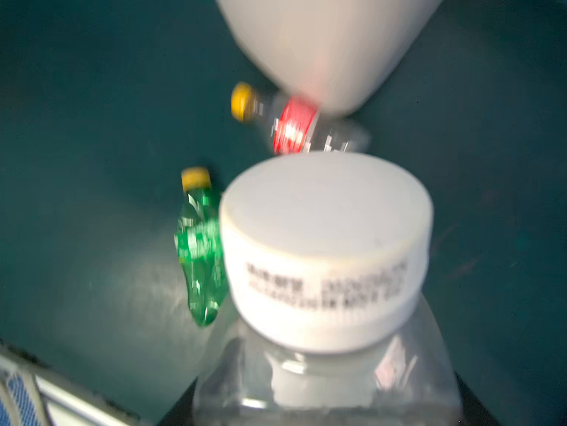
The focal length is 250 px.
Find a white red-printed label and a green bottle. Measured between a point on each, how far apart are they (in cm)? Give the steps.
White red-printed label: pixel (298, 114), depth: about 26.1 cm
Green bottle: pixel (196, 238), depth: about 27.3 cm
Offset across the image: about 16.6 cm
Depth offset = 27.3 - 26.1 = 1.2 cm
Distance = sqrt(offset across the image^2 + depth offset^2) = sqrt(16.6^2 + 1.2^2) = 16.6 cm
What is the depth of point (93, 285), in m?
0.299
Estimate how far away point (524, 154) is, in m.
0.337
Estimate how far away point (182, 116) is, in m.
0.313
